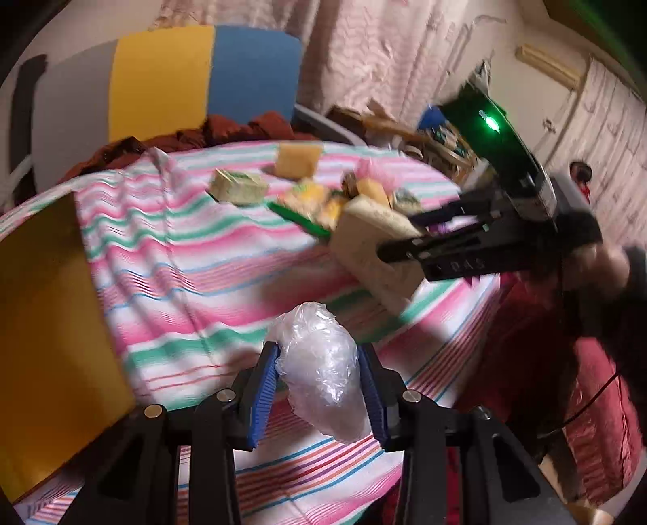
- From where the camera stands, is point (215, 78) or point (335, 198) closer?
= point (335, 198)
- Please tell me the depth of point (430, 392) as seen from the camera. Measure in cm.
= 19.2
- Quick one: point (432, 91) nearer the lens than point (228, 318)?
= no
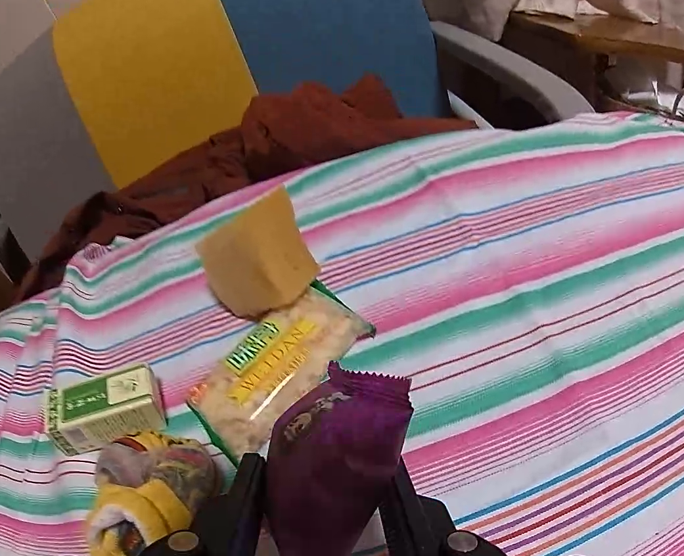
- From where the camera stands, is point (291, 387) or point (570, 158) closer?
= point (291, 387)
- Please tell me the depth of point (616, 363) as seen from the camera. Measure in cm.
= 17.3
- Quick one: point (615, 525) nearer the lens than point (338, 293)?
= yes
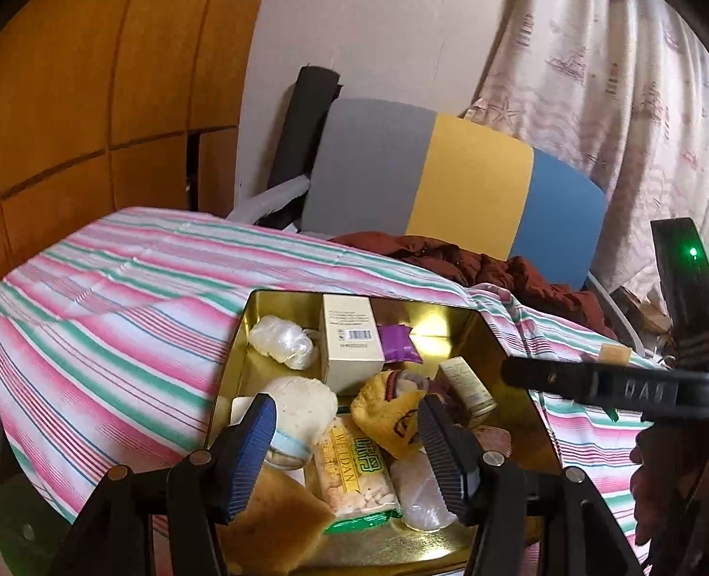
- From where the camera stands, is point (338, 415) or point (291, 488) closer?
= point (291, 488)
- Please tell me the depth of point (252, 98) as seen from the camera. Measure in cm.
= 116.5
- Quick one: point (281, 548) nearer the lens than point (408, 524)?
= yes
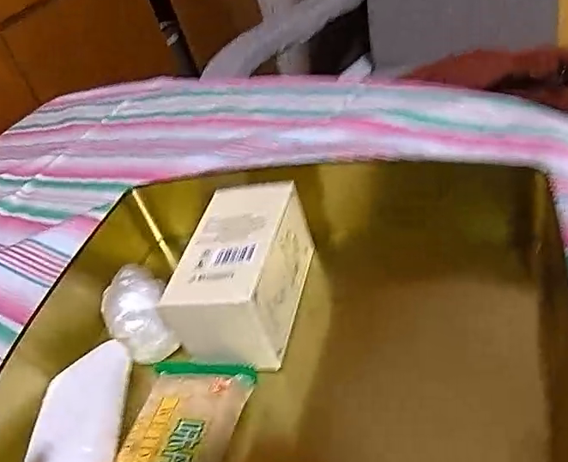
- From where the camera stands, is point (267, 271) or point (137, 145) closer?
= point (267, 271)
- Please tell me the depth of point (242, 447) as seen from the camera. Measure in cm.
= 23.5
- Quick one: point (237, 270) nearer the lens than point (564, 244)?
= no
